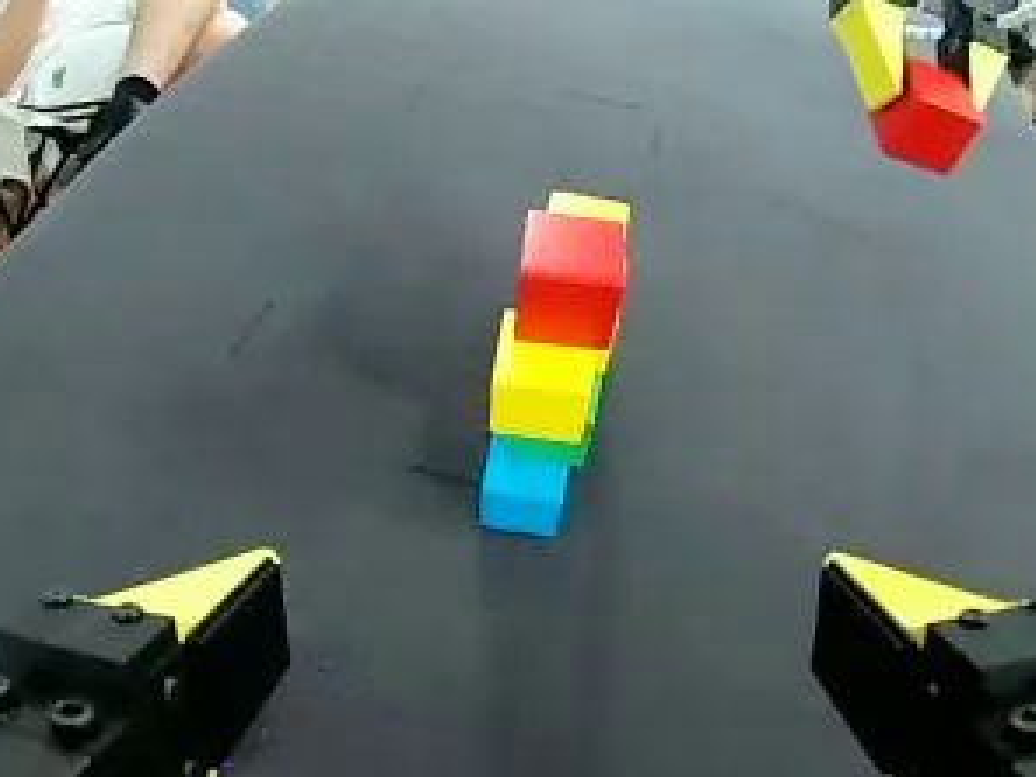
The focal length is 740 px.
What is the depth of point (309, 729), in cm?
21.6
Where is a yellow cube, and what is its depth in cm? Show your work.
Pixel: (540, 383)
Edges: (495, 369), (594, 389)
Span in the image = √((594 − 495)² + (389 − 369)²) = 101 px
Physical span ≈ 3.1 cm
Depth = focal length × physical span ÷ span in the image = 740 × 3.1 ÷ 101 = 22.7 cm
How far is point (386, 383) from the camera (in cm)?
32.3
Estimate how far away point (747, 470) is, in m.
0.31
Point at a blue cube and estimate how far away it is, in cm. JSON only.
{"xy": [526, 488], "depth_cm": 26.0}
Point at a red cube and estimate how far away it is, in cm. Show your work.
Pixel: (572, 281)
Edges: (564, 345), (579, 220)
Span in the image = √((579 − 564)² + (345 − 220)²) = 126 px
Physical span ≈ 3.8 cm
Depth = focal length × physical span ÷ span in the image = 740 × 3.8 ÷ 126 = 22.3 cm
